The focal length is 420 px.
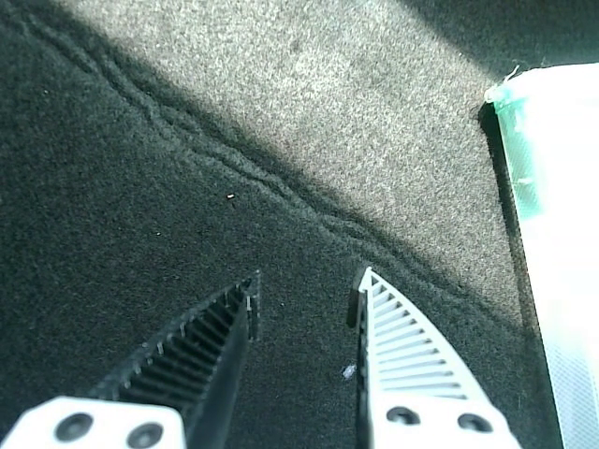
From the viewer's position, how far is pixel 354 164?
0.199 m

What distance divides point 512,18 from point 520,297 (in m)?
0.136

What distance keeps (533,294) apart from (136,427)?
187 millimetres

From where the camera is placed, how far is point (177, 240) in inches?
7.51

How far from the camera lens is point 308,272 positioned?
0.193 meters

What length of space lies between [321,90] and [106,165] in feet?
0.344

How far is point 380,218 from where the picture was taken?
0.647 feet

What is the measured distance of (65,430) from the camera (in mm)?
71

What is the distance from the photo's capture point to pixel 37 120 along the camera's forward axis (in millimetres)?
192

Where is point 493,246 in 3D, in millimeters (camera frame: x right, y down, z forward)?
(89, 6, 200)

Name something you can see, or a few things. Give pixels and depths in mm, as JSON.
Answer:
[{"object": "pouch", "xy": [552, 187], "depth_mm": 201}]

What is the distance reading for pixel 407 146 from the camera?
0.201m

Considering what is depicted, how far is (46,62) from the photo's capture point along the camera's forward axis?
19.4 cm

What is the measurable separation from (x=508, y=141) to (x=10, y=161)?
230 mm

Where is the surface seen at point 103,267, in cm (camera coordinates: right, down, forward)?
(-8.9, 1.5, 18.8)
